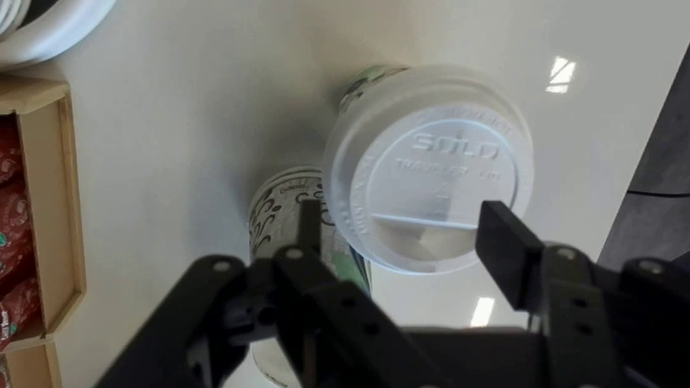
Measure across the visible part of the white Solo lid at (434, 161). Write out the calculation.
True size ≈ 8.3 cm
Edge pixels: (352, 245), (500, 95)
Size in pixels = √((500 - 352)² + (245 - 95)²) = 211 px
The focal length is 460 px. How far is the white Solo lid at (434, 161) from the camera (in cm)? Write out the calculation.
Distance from the camera = focal length × true size / size in pixels = 460 × 8.3 / 211 = 18.1 cm
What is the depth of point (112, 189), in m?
0.322
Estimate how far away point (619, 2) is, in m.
0.276
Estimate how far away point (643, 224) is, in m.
1.340
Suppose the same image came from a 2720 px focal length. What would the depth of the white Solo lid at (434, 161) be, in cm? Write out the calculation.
Distance from the camera = focal length × true size / size in pixels = 2720 × 8.3 / 211 = 107.0 cm
